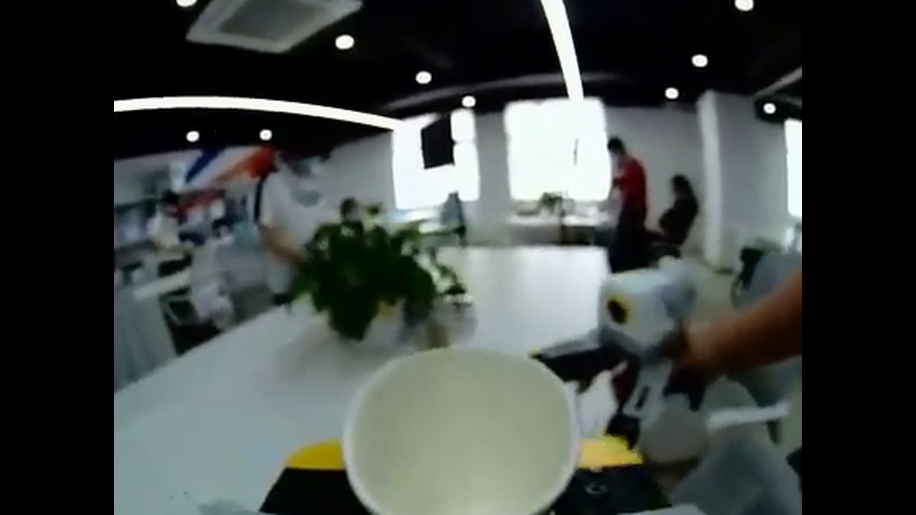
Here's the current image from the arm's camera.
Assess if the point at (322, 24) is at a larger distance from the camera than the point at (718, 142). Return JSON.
{"answer": false}
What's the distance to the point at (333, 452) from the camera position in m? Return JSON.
{"answer_m": 0.09}
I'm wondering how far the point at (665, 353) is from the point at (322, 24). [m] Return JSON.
{"answer_m": 2.68}
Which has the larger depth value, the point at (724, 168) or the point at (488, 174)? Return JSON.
{"answer": "point at (488, 174)"}
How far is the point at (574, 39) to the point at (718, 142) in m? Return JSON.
{"answer_m": 2.34}
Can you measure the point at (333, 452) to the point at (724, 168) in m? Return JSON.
{"answer_m": 4.99}
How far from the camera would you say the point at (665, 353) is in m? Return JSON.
{"answer_m": 0.23}
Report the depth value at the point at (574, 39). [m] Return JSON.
{"answer_m": 3.08}
